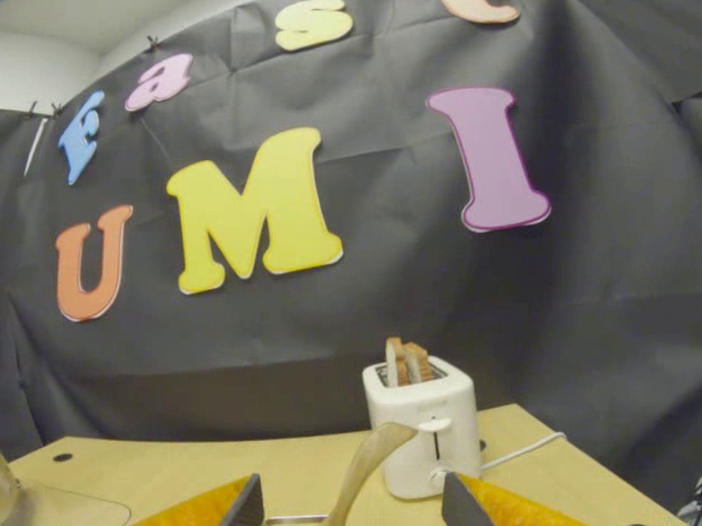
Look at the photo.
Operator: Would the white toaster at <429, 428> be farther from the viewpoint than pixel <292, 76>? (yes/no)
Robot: No
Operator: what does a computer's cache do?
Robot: It keeps frequently used data close by so it can be accessed faster.
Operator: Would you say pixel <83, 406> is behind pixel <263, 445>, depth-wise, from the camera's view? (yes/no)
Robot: Yes
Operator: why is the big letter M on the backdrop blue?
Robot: It's not blue, the big M is yellow.
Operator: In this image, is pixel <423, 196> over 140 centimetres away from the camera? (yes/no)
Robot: No
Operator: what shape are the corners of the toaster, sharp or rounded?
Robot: The toaster is boxy with rounded corners.
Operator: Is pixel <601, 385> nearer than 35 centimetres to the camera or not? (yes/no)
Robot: No
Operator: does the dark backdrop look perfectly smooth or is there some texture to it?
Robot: It's not smooth, there are creases and wrinkles across it.
